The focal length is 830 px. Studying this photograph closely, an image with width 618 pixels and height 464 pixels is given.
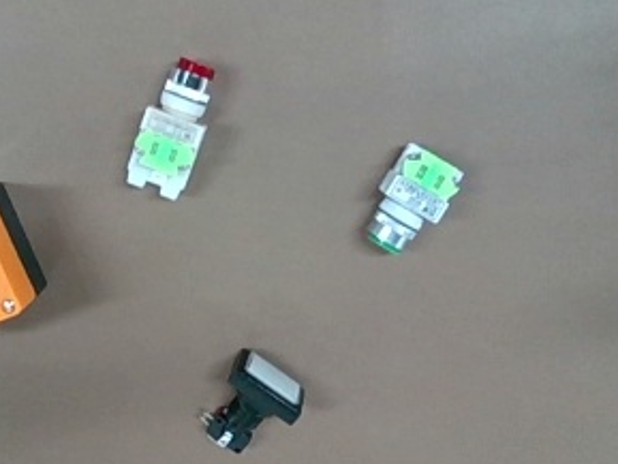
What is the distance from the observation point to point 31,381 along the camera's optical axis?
1.763 ft

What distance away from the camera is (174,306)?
0.54m

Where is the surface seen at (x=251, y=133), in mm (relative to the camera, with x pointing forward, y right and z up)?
(517, -37, 61)

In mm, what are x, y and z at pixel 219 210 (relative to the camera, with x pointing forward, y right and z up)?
(525, -58, 14)

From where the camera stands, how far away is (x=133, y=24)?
501 millimetres

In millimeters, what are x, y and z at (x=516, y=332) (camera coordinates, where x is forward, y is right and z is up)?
(552, 133, -65)

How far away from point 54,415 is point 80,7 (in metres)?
0.27

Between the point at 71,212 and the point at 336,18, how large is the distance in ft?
0.67

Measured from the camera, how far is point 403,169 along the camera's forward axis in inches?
19.75

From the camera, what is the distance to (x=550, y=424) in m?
0.56

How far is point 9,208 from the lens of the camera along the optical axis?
50.9 cm

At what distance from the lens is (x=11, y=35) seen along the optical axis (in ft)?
1.63

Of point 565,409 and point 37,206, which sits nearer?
point 37,206

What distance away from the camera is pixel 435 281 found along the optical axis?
54.2cm

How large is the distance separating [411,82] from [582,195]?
13.0 centimetres

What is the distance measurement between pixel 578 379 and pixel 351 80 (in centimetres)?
24.6

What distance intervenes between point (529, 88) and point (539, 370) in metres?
0.18

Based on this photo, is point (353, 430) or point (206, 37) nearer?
point (206, 37)

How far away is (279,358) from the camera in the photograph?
545 mm

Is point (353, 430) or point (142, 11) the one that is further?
point (353, 430)

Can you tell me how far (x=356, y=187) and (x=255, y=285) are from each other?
9.0 centimetres
